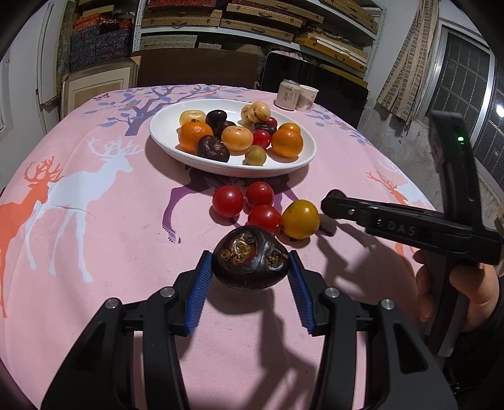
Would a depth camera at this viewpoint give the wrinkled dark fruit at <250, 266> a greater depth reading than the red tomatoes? No.
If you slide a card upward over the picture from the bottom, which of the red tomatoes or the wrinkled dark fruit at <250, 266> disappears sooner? The wrinkled dark fruit.
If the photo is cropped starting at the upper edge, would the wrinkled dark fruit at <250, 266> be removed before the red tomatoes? No.
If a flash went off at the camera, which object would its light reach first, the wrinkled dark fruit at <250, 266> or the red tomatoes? The wrinkled dark fruit.
